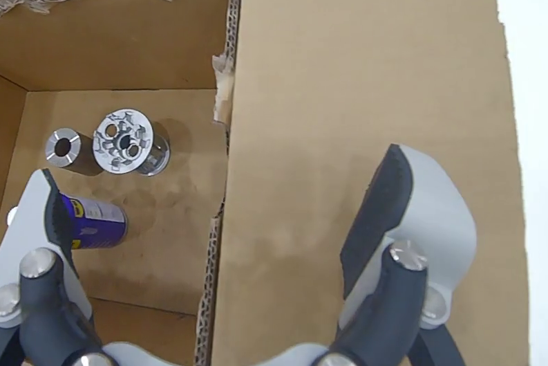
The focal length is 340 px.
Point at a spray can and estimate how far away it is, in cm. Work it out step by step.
Position in the image: (97, 223)
Endpoints: (93, 199), (95, 248)
Size in the image = √((95 - 93)² + (248 - 199)²) = 49 px
Physical size ≈ 4.0 cm
Depth = focal length × physical size / size in the image = 340 × 4.0 / 49 = 27.8 cm
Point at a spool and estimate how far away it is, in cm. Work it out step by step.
Position in the image: (128, 144)
Endpoints: (129, 172), (133, 109)
Size in the image = √((133 - 129)² + (172 - 109)²) = 63 px
Physical size ≈ 5.5 cm
Depth = focal length × physical size / size in the image = 340 × 5.5 / 63 = 29.7 cm
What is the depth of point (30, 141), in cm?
38.2
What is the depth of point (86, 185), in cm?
35.1
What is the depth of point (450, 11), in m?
0.16
